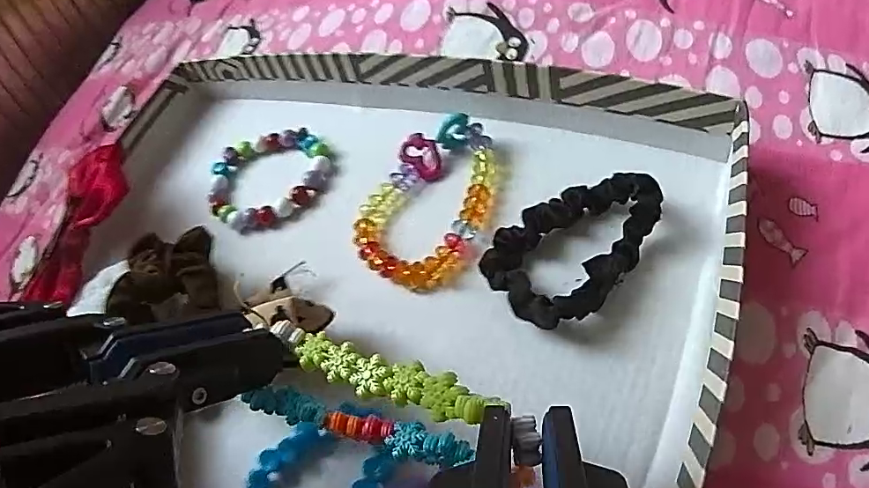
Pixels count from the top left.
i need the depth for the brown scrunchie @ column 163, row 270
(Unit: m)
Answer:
0.192 metres
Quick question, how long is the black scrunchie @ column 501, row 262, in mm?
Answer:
66 millimetres
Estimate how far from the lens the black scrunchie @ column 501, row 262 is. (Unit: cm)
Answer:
20.0 centimetres
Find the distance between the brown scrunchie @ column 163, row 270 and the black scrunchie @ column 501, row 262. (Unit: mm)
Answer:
141 millimetres
